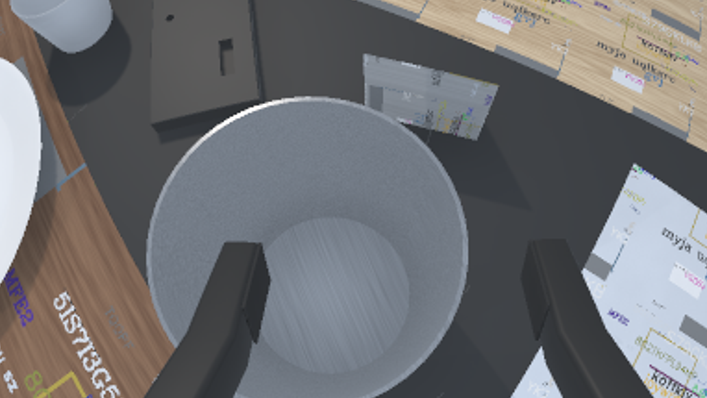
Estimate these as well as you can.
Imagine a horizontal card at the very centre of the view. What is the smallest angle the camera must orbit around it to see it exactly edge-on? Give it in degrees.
71°

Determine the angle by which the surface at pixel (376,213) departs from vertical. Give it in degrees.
8°

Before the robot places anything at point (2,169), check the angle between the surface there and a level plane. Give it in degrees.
0°

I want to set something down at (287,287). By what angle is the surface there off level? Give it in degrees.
0°

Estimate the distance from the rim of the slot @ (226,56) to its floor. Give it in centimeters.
0.6 centimetres

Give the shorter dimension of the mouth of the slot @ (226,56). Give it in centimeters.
0.8 centimetres

